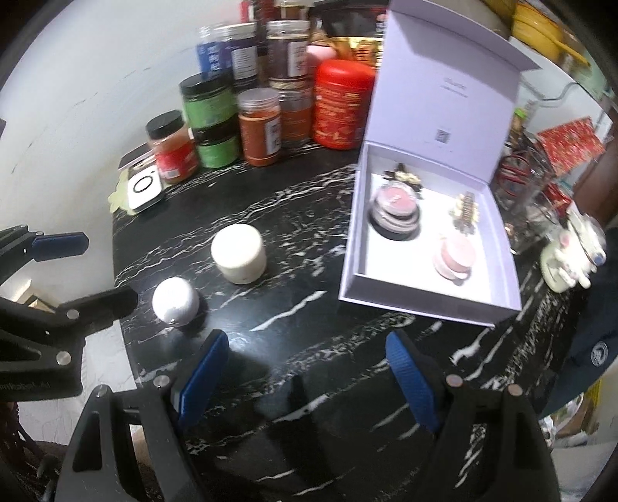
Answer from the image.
versus the open lavender box at pixel 432,231, the white ball in camera depth: closer
Horizontal centring requires the open lavender box at pixel 432,231 to move toward the left.
In camera directions, the cream round jar at pixel 238,253 must be moved to the open lavender box at pixel 432,231 by 25 cm right, 4 cm up and 8 cm forward.
To place the white ball at the open lavender box at pixel 432,231, the robot would have to move it horizontally to the right in the image.
To reach the red tin at pixel 342,104, the cream round jar would have to move horizontally in the image, toward the right.
Vertical direction in the photo, the cream round jar to the red tin at pixel 342,104: up.
